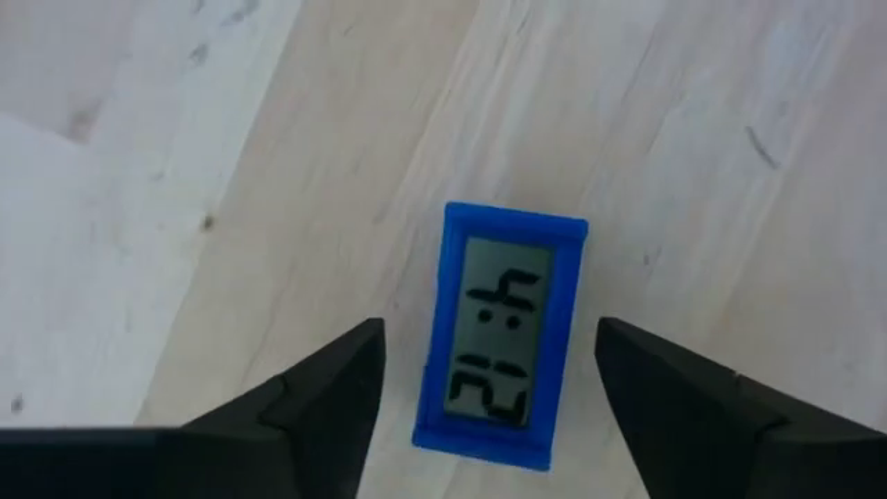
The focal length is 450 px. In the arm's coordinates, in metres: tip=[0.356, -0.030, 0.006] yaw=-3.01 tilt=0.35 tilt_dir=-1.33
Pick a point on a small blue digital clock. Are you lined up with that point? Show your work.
Small blue digital clock: at (506, 283)
Where the gripper would land: (488, 332)
Error right in the picture ≈ 0.005 m
Error up in the picture ≈ 0.012 m
Picture right, in the arm's axes = (cos(yaw), sin(yaw)) = (cos(-3.01), sin(-3.01)) = (-0.991, -0.131)
Picture up, in the arm's axes = (-sin(yaw), cos(yaw)) = (0.131, -0.991)
Move = error right × picture right + error up × picture up = 0.005 × (-0.991, -0.131) + 0.012 × (0.131, -0.991) = (-0.003, -0.013) m
New position = tip + move = (0.356, -0.030) + (-0.003, -0.013) = (0.353, -0.043) m
Length of the move = √((-0.003)² + (-0.013)²) = 0.013 m
Lined up (within 0.02 m)? 0.013 < 0.02, so yes
